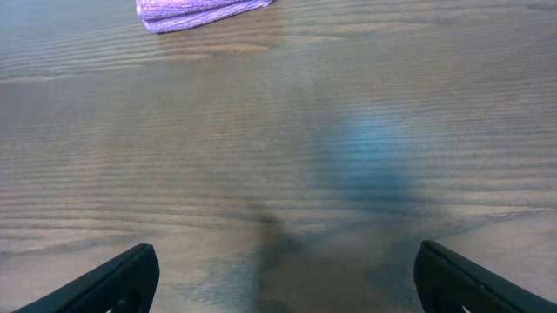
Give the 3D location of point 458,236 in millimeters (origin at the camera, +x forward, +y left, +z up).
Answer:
(167, -106, -48)

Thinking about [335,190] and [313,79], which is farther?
[313,79]

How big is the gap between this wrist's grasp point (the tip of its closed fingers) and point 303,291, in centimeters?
8.5

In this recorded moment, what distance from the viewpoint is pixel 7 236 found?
216 millimetres

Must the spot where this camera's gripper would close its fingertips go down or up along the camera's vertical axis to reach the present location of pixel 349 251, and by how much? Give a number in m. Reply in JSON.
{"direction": "down", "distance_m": 0.024}

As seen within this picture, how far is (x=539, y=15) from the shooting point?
24.5cm

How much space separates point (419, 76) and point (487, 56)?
0.197 ft

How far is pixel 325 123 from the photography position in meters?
0.223

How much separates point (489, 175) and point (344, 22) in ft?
0.627

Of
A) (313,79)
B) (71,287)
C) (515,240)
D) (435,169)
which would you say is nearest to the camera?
(71,287)

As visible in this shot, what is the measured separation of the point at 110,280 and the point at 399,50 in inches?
10.42

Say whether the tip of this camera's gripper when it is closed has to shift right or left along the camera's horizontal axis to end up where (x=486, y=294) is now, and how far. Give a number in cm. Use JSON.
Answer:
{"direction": "right", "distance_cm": 4.7}

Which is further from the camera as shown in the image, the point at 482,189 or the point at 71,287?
the point at 482,189

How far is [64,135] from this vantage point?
0.263m

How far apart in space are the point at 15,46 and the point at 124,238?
340 mm

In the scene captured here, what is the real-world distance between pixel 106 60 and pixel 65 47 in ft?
0.251

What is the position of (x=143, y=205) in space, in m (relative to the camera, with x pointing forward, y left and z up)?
(0.212, 0.103, -0.037)

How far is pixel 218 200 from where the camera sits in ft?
0.669

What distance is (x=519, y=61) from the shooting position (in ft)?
0.736

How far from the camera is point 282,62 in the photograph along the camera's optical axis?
0.266 m

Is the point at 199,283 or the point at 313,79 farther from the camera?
the point at 313,79

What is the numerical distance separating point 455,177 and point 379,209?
56mm

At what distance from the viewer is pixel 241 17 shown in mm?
311

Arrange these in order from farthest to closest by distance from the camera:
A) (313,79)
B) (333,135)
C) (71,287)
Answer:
(313,79), (333,135), (71,287)

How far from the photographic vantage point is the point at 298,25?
0.949 feet

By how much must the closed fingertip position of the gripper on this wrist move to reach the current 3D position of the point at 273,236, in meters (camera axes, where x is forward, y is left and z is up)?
(0.089, 0.004, -0.018)

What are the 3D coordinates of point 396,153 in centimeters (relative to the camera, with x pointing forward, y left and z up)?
(20.1, -8.2, 0.3)
